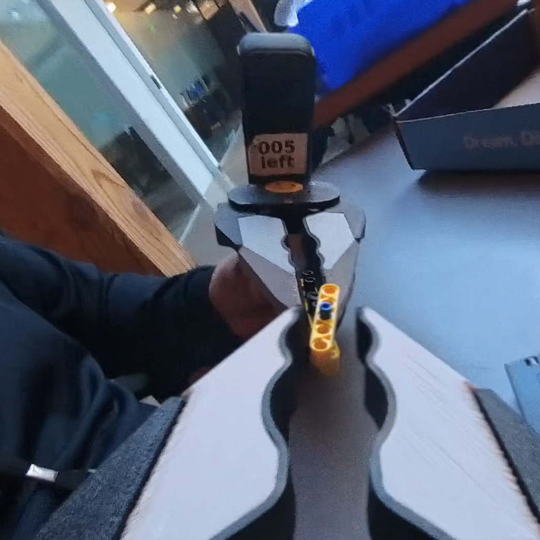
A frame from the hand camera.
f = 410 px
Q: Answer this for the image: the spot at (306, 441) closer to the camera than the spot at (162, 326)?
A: Yep.
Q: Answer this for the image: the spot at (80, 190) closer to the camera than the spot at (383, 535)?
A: Nope.
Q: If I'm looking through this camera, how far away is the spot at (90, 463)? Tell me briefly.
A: Around 29.0 cm.
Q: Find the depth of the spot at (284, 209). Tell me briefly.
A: Its depth is about 27.4 cm.
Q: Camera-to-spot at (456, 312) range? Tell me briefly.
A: 26.9 cm or so.
